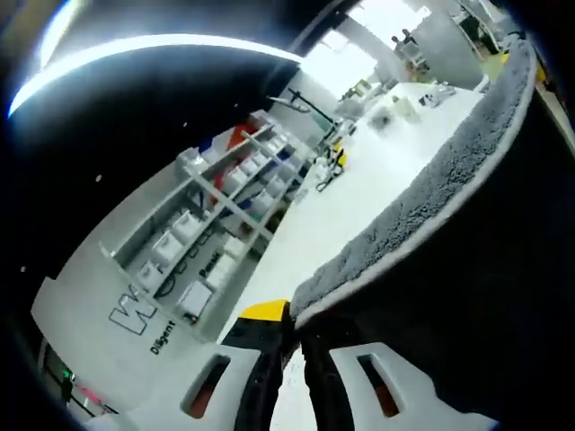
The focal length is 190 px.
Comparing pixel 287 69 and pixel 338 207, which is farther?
pixel 287 69

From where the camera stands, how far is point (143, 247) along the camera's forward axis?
6.236 feet

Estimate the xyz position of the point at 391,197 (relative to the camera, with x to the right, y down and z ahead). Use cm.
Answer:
(23.3, -4.1, 39.8)

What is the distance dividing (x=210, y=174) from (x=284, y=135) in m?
2.510

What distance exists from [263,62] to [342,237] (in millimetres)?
4295

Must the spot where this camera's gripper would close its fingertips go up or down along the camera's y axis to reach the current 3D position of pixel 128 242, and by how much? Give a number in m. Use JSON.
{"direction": "down", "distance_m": 0.241}

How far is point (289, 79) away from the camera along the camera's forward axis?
15.833 ft

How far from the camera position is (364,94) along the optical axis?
273.0cm

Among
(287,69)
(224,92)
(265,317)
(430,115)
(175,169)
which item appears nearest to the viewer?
(265,317)

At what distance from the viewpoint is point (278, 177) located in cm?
351.0

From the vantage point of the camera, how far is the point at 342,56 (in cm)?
372.8

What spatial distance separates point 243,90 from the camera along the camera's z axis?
11.243 feet

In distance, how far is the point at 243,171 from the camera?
2.956 meters

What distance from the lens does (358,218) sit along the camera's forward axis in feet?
1.520

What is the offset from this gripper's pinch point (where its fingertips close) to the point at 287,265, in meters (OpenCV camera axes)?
(-0.010, 0.125, 0.523)

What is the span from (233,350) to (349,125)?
147.2cm

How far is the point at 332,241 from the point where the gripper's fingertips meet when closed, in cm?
39.2

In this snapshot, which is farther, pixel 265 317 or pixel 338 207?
pixel 338 207

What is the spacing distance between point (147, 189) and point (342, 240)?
9.915ft

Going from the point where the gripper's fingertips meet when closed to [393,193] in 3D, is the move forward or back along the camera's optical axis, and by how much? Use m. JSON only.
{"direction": "forward", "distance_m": 0.276}

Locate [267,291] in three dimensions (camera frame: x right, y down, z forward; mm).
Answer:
(-81, 266, 621)

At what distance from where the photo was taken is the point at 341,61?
385.3cm

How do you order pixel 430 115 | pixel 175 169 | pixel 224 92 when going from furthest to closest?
pixel 224 92 → pixel 175 169 → pixel 430 115

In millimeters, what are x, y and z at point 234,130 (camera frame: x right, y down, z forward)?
(-1399, -2108, 4315)

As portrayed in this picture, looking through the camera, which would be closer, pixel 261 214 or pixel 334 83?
pixel 261 214

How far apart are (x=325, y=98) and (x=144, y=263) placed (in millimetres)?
5787

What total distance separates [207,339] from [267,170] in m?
3.426
